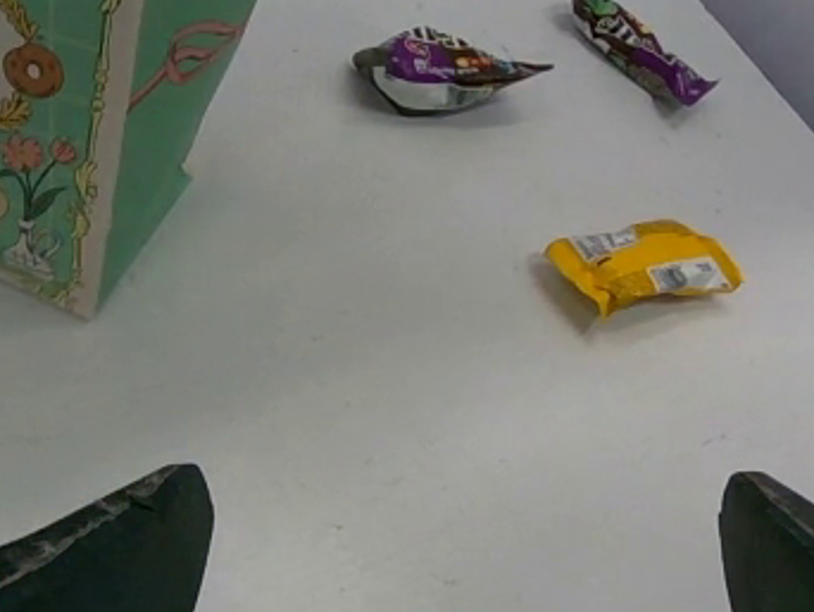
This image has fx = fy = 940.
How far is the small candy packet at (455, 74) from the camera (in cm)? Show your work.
True size ≈ 4.8 cm
Edge pixels: (438, 31), (468, 107)
Size in the image = sqrt((468 - 438)^2 + (107 - 31)^2) = 82 px
Depth = focal length * true size / size in the image = 940 * 4.8 / 82 = 55.0 cm
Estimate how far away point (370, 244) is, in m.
0.510
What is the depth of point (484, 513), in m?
0.448
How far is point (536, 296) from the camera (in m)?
0.545
